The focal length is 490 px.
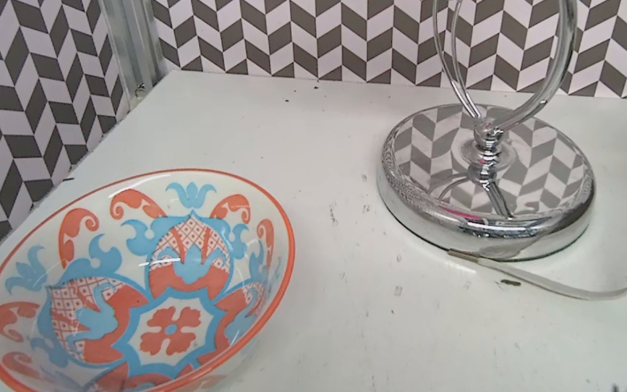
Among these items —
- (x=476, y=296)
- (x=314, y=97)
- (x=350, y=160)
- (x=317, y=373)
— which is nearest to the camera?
(x=317, y=373)

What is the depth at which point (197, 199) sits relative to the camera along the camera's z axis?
26.7 cm

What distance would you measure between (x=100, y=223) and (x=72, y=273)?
25 mm

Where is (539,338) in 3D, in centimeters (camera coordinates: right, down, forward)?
(11.5, 6.5, 25.6)

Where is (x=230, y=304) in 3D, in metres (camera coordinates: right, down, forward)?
(-0.041, 0.049, 0.257)

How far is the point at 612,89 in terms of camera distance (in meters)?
0.443

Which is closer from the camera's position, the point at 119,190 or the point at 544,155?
the point at 119,190

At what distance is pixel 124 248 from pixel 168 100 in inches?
8.51

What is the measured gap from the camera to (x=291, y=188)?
347 millimetres

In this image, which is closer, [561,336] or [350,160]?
[561,336]

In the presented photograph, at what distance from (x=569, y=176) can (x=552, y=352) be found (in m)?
0.118

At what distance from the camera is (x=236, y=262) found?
10.50 inches

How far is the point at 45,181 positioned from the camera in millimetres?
419

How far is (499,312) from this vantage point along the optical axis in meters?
0.267

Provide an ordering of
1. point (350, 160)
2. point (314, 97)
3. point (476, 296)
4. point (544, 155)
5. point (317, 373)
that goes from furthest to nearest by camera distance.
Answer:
point (314, 97), point (350, 160), point (544, 155), point (476, 296), point (317, 373)

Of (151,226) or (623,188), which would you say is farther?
(623,188)

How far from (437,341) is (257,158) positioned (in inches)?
7.22

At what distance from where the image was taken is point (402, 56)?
457 millimetres

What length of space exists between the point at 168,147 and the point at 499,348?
0.273m

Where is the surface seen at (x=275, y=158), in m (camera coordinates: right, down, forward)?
(-0.028, -0.029, 0.375)

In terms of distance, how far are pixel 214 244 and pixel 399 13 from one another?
28.1 centimetres

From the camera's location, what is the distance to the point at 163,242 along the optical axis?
271 millimetres

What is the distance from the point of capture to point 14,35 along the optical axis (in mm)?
368
